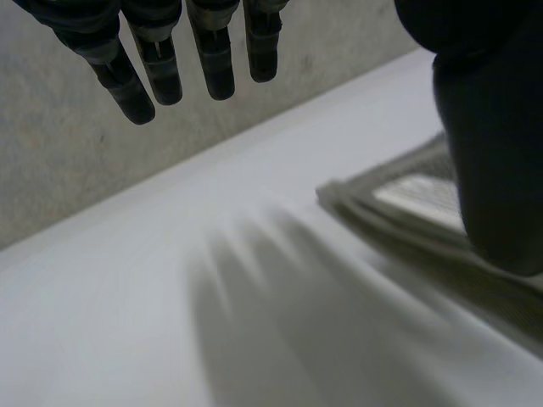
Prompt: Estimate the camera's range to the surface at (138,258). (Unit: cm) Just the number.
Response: 30.6

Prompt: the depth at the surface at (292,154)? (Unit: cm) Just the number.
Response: 40.7

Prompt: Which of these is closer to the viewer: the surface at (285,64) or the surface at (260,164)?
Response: surface at (260,164)

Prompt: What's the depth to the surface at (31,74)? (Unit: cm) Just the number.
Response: 53.1

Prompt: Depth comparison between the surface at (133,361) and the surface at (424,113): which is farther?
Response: surface at (424,113)

